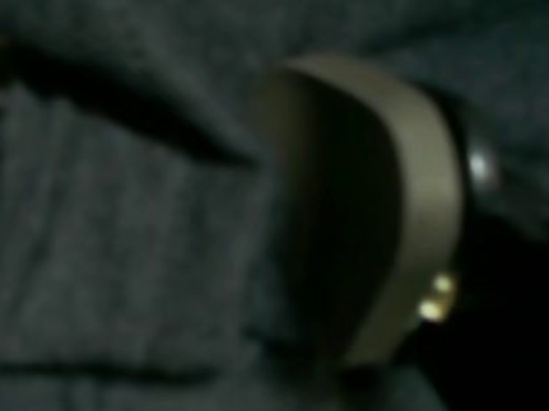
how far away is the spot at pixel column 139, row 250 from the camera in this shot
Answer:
10.3 cm
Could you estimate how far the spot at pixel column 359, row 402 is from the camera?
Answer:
11.1 cm
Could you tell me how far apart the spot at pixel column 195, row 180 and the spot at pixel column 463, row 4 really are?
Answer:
4.6 cm
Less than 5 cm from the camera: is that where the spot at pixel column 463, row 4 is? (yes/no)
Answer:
No
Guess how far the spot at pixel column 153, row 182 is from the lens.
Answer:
10.3 cm
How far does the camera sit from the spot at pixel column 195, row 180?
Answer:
10.4 cm
